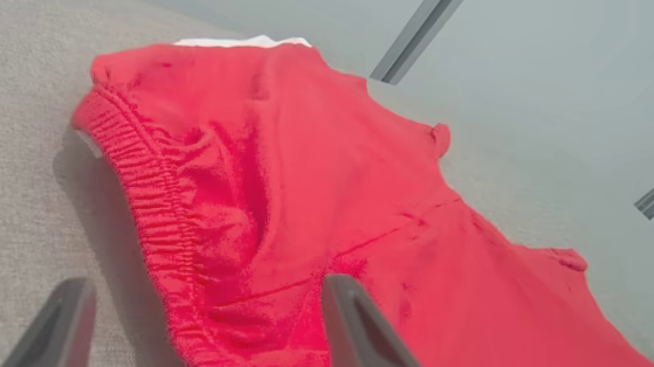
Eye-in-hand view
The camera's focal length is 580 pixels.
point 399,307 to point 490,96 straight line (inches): 33.0
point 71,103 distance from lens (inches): 9.3
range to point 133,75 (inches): 8.3
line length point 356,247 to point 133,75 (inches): 4.6
